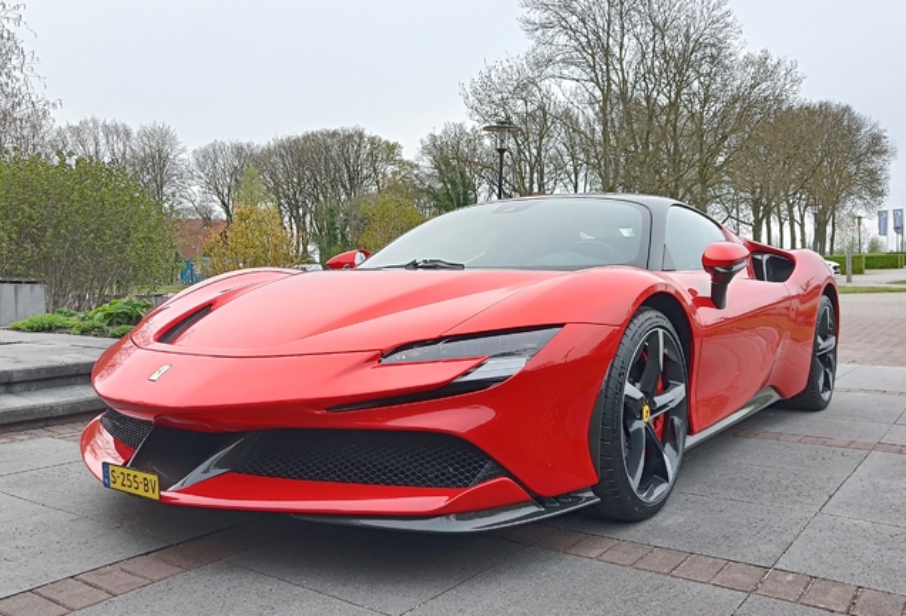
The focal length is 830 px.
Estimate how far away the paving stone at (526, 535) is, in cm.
267.6
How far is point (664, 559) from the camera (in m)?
2.42
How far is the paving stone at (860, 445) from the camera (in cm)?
404.3
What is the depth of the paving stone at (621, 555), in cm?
248.2
